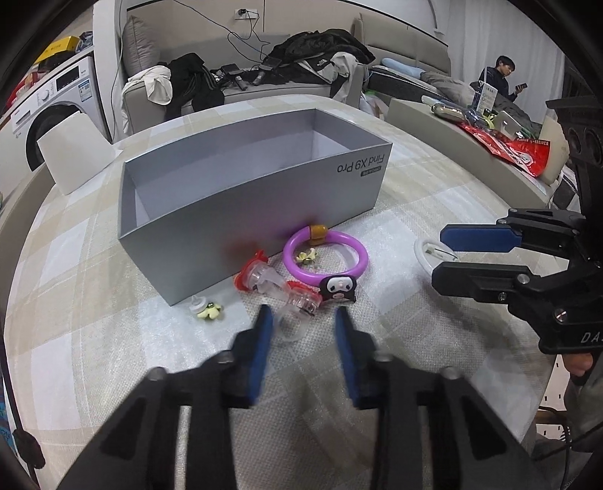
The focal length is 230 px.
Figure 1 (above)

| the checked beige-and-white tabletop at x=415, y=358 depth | 115 mm |
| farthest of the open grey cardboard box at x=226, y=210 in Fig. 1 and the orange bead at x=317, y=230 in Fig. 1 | the orange bead |
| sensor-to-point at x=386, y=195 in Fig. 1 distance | 212 mm |
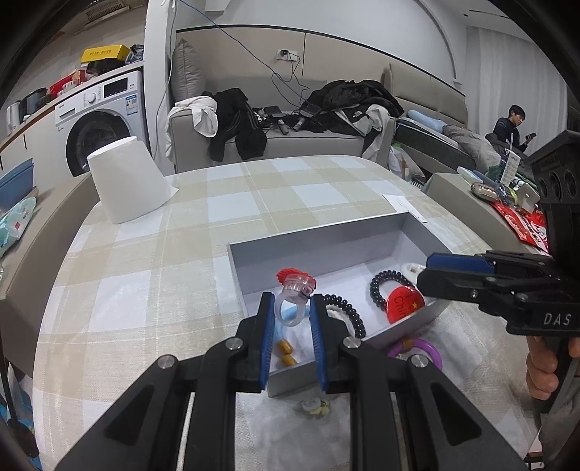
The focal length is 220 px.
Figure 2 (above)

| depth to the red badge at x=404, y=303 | 171 mm |
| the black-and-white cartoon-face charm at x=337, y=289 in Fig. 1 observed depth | 125 mm |
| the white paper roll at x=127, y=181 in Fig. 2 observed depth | 256 mm |
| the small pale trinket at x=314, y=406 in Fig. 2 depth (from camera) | 120 mm |
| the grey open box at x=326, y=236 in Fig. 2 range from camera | 186 mm |
